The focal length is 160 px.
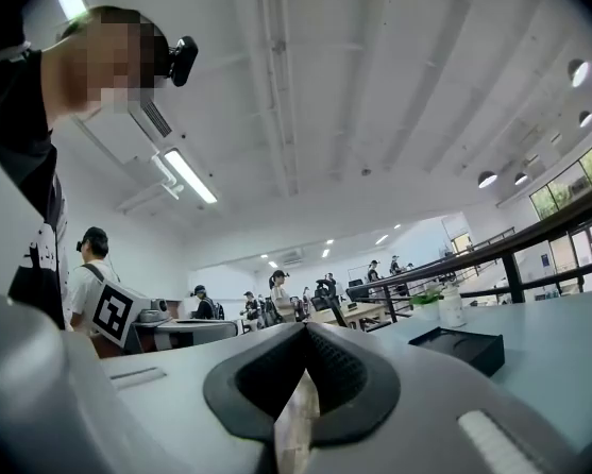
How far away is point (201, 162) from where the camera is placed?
2473mm

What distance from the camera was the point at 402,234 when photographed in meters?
4.934

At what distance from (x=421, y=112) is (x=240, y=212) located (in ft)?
14.782

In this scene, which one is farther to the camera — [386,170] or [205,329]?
[386,170]

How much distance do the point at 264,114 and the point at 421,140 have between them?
3.630 m

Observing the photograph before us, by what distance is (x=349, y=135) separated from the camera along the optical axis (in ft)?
8.949

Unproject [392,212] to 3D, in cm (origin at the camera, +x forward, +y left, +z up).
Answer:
(363.8, -243.2, 64.8)

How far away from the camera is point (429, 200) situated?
11.967 ft

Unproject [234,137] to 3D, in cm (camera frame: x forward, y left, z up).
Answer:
(227.0, 99.1, 157.7)

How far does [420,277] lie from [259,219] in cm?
332.8

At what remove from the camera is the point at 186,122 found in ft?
5.876

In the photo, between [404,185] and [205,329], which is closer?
[205,329]

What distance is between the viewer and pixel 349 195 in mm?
3782

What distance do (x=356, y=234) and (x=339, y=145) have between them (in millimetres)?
1982

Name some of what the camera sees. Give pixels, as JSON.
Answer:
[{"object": "box", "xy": [457, 349]}]

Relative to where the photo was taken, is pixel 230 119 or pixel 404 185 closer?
pixel 230 119

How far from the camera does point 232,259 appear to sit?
354.6cm

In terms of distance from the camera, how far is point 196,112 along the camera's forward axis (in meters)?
1.712
